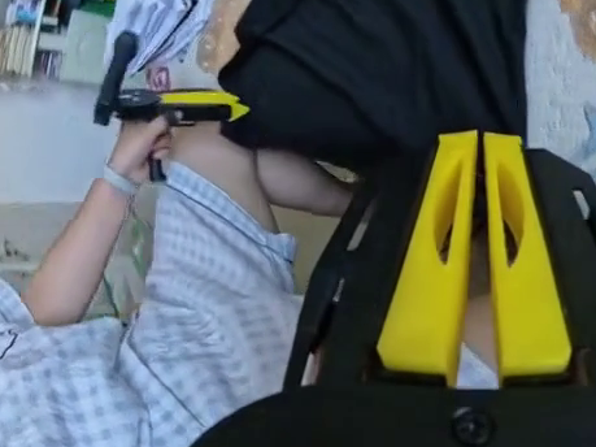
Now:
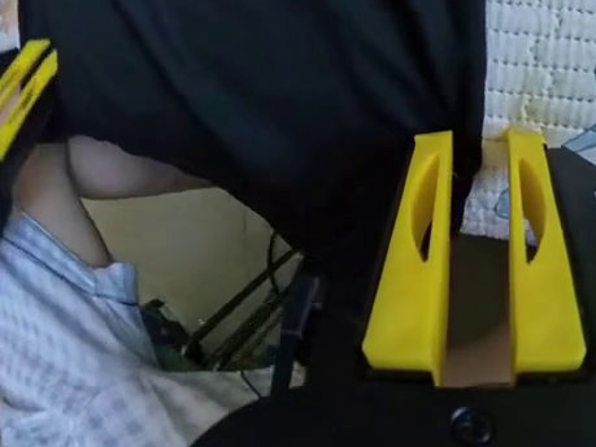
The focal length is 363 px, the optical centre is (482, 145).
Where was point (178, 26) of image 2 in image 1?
[358, 84]
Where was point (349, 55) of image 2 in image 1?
[454, 104]
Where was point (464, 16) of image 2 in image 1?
[512, 82]
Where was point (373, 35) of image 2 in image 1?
[466, 94]
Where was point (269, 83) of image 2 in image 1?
[411, 119]
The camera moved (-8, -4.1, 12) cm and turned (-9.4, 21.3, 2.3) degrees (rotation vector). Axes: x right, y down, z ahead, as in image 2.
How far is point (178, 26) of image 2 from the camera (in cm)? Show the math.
Same point in image 1: (358, 84)
Lens distortion: too large to triangulate
Depth ~ 17.1 cm
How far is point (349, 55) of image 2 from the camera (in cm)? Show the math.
Same point in image 1: (454, 104)
Lens distortion: too large to triangulate
Depth ~ 16.9 cm
